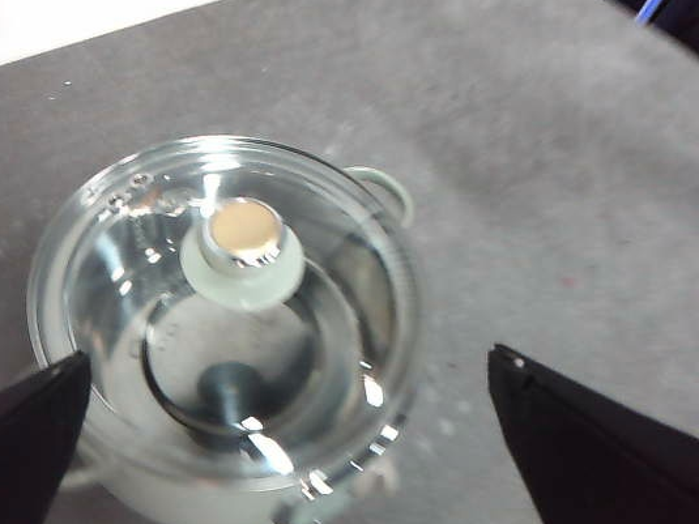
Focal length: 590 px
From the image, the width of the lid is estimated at 23.6 cm.
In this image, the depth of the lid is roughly 32.5 cm.
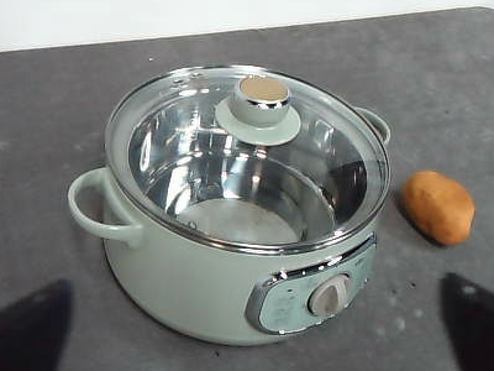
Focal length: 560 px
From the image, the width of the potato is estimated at 8.6 cm.
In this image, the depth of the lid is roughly 57.6 cm.
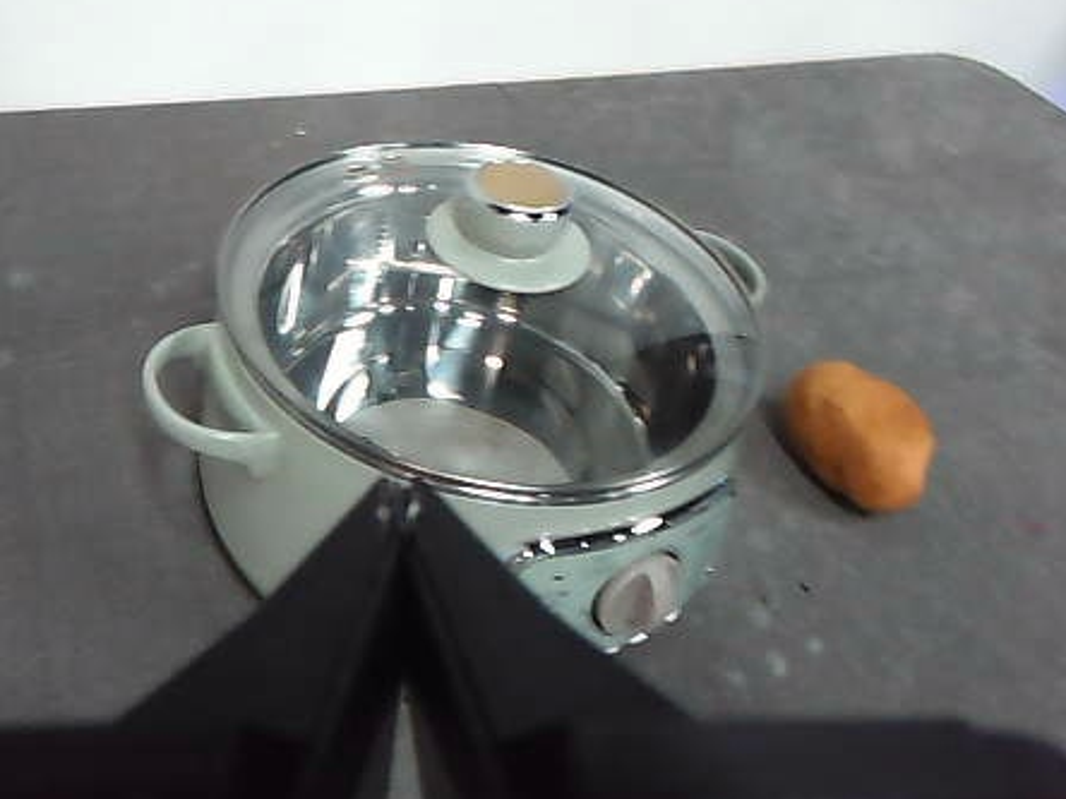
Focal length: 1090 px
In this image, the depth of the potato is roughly 57.9 cm.
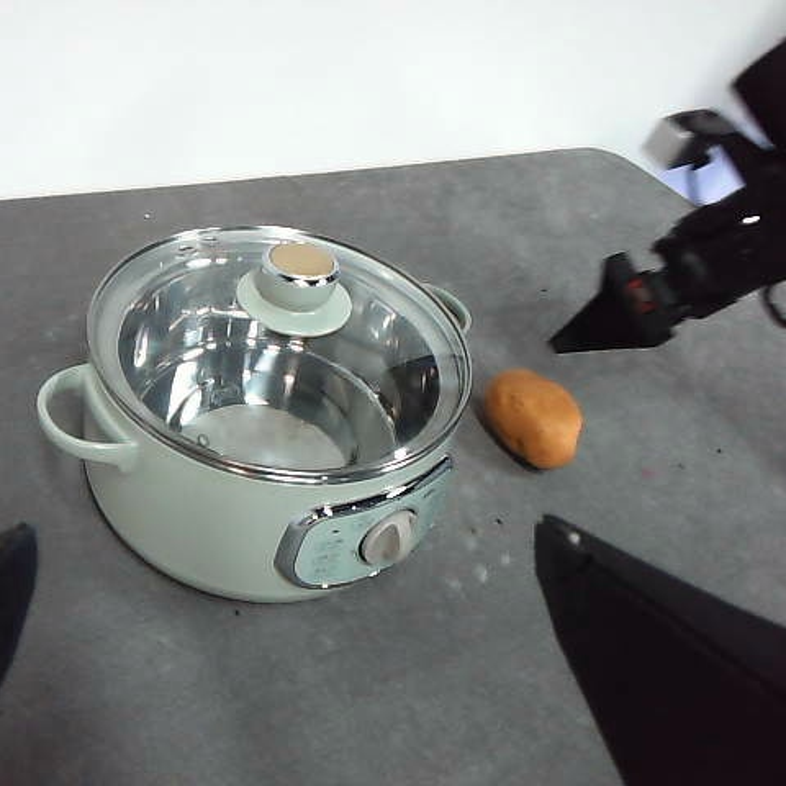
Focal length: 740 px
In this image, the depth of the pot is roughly 59.0 cm.
